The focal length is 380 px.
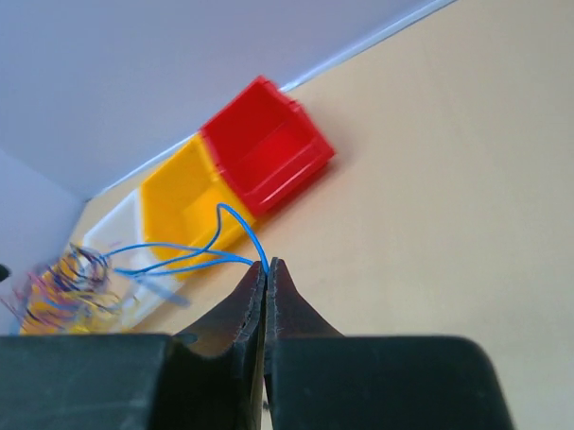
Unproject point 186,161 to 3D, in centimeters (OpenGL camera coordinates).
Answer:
(-14.6, 7.8, -54.3)

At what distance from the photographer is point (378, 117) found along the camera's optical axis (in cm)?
45.2

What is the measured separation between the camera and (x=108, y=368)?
32 millimetres

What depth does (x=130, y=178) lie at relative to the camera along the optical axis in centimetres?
83.4

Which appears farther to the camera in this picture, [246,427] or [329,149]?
[329,149]

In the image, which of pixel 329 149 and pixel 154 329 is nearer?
pixel 329 149

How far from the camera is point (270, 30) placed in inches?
22.74

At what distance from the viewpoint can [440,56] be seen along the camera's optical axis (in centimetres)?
45.2

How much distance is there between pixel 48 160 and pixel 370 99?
725mm

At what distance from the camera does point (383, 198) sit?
1.232 ft

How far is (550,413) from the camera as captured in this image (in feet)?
0.700

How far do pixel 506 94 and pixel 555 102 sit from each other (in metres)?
0.046

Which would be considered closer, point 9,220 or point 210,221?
point 210,221

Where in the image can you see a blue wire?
(182, 261)

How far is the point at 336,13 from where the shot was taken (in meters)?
0.553

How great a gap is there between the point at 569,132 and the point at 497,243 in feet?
0.371

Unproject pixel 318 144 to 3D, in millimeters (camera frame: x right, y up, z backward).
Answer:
(35, 79, -419)

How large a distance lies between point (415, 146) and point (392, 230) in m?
0.103
